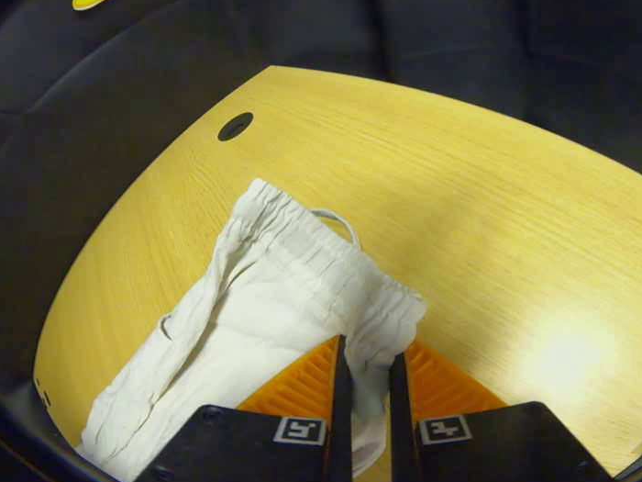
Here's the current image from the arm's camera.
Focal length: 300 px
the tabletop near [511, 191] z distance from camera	14.3cm
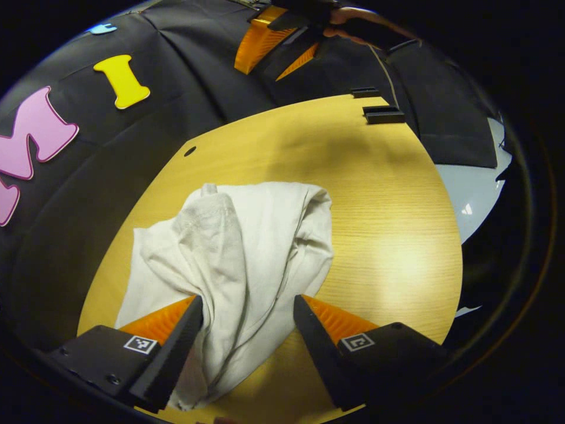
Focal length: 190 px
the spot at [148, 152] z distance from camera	33.7cm
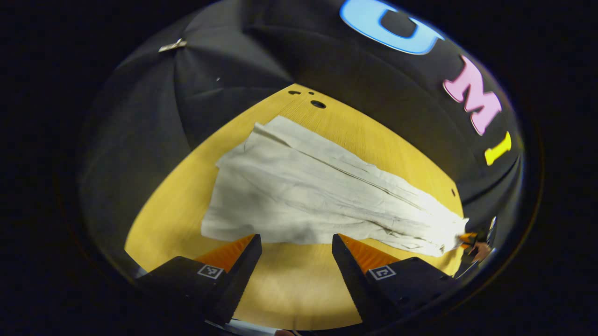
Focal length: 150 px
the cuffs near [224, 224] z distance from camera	15.5cm
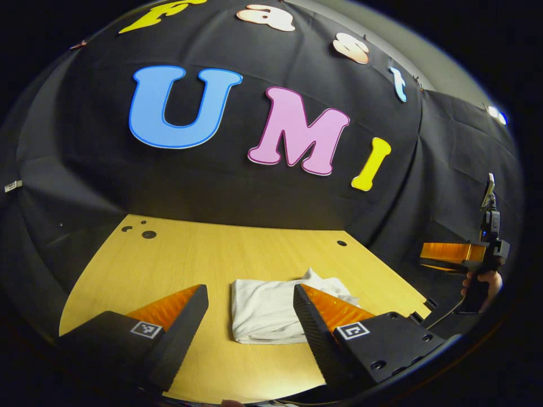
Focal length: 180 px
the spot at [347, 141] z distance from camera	47.1cm
